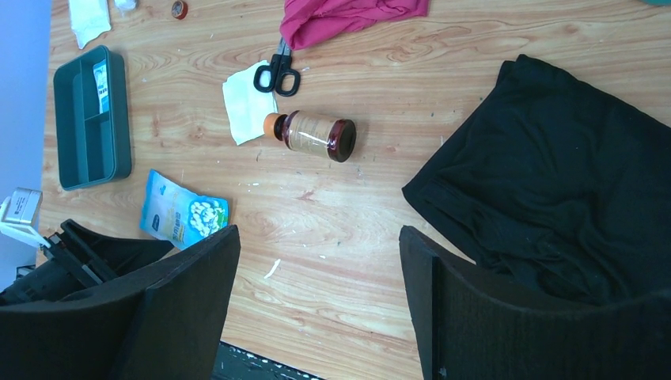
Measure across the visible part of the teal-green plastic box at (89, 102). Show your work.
Real size ≈ 21.7 cm
Endpoints: (86, 52), (96, 183)
Apparent size = √((96 - 86)² + (183 - 52)²) = 131 px
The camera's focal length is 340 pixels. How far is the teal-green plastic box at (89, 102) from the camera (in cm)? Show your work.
Depth = focal length · real size / apparent size = 340 · 21.7 / 131 = 56.3 cm
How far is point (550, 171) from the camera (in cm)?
26.3
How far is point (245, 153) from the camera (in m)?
0.434
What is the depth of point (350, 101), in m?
0.373
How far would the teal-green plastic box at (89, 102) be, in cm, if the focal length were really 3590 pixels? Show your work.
Depth = focal length · real size / apparent size = 3590 · 21.7 / 131 = 594.7 cm
